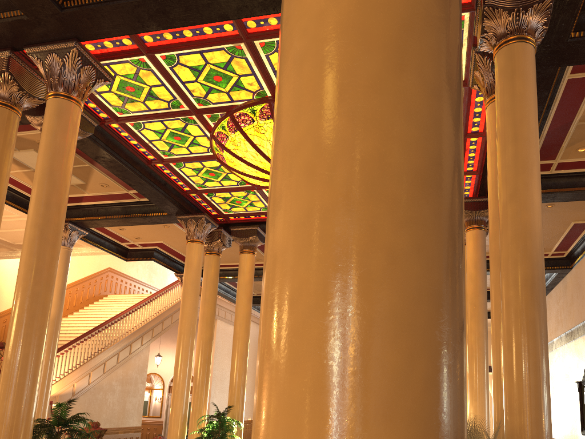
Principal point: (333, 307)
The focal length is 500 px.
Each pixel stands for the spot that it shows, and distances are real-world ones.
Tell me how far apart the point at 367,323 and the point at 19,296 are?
5.32 m

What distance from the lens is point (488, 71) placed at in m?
5.27

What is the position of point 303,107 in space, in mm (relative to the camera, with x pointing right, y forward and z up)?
(-50, 801, 324)

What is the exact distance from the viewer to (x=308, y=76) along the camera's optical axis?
807 mm

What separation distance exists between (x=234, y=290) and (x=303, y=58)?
17.5m

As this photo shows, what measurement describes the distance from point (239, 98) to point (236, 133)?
541mm

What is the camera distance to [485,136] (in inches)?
292

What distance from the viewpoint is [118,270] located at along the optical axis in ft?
68.5

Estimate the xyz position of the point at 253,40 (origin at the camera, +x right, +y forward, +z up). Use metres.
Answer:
(-0.92, 5.60, 3.01)

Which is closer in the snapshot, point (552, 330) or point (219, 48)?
point (219, 48)

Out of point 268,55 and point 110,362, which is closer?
point 268,55

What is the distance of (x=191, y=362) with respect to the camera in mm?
9791

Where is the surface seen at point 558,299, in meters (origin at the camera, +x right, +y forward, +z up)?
(6.78, 14.85, 0.25)

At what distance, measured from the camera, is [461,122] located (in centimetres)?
88

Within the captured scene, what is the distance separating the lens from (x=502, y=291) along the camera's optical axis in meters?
4.12

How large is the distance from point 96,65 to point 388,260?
6.26 metres

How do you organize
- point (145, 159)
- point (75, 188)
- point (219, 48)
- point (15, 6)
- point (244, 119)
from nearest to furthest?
point (15, 6)
point (219, 48)
point (244, 119)
point (145, 159)
point (75, 188)

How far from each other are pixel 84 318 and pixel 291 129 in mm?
18830

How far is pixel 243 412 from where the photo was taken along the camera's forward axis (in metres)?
10.3

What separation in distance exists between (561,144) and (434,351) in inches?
323

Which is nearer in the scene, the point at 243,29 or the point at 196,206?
the point at 243,29

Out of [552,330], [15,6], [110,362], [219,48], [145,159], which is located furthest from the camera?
[552,330]

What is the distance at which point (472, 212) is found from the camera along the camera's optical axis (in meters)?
8.99
